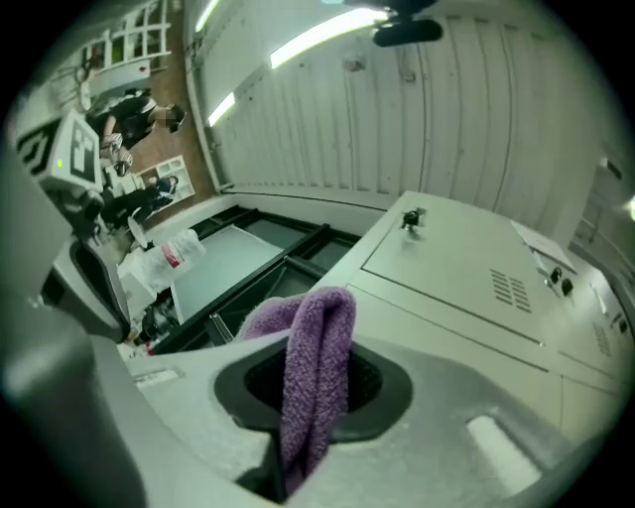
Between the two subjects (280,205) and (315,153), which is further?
(280,205)

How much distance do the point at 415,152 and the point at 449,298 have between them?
1548 mm

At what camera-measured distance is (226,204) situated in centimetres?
320.1

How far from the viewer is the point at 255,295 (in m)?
1.203

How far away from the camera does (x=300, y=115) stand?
149.6 cm

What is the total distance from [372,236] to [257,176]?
127.32 inches

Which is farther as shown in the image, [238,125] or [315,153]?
[238,125]

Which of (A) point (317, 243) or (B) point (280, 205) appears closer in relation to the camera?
(A) point (317, 243)

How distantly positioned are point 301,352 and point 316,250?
1.687 m

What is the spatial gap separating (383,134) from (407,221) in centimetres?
152.7

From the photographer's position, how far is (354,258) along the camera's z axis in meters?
0.206

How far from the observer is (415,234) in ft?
0.779

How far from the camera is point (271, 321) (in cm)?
11.8

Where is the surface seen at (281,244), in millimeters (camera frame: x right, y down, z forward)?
(-477, -132, 1887)

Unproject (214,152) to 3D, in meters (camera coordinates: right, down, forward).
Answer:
(-2.740, -2.715, 3.043)

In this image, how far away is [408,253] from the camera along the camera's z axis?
0.658 ft

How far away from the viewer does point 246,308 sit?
1151 mm

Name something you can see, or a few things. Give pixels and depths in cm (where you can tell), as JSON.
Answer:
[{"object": "locker door", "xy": [456, 263], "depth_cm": 17.0}, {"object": "cloth", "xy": [316, 368]}]
